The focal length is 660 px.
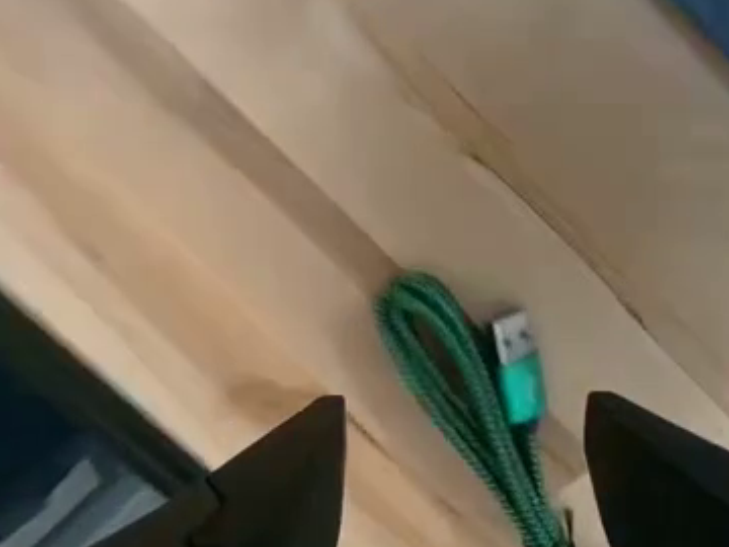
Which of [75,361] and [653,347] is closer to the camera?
[653,347]

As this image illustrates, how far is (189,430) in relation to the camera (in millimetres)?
226

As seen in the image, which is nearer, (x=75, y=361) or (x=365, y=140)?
(x=365, y=140)

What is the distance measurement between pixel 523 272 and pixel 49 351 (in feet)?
0.531

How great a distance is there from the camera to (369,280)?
0.639 feet

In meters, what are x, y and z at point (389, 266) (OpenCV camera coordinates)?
(0.008, -0.002, 0.192)

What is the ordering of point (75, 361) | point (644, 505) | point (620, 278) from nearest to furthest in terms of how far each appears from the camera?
1. point (644, 505)
2. point (620, 278)
3. point (75, 361)

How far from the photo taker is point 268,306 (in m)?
0.205

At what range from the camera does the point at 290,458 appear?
7.7cm

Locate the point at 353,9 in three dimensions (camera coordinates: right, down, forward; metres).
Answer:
(-0.002, -0.069, 0.174)

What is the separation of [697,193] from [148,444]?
0.194m

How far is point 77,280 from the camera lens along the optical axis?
0.219m

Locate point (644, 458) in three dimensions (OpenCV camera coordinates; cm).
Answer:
(3.6, 2.4, 8.0)

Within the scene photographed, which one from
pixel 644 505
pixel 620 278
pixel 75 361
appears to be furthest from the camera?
pixel 75 361

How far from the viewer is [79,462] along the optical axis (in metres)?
0.243

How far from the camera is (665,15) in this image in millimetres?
156

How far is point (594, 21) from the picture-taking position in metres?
0.161

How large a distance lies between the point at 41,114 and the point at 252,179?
68 mm

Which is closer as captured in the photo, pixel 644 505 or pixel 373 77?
pixel 644 505

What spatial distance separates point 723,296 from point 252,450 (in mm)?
146

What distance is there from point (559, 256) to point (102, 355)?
0.153 m

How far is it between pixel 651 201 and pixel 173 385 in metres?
0.160

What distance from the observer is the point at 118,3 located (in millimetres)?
189
